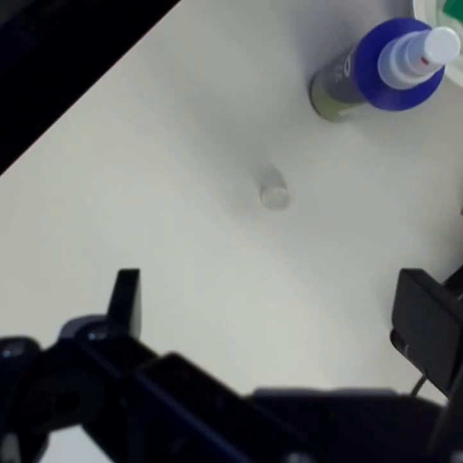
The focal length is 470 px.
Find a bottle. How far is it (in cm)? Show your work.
Pixel: (384, 74)
Opposite edges: (361, 39), (412, 107)
Apparent size = √((412 - 361)² + (107 - 39)²) = 85 px
True size ≈ 5.0 cm
Distance = focal length × true size / apparent size = 470 × 5.0 / 85 = 27.6 cm
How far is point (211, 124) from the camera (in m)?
0.419
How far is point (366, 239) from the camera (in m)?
0.429
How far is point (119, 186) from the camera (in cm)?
43.3
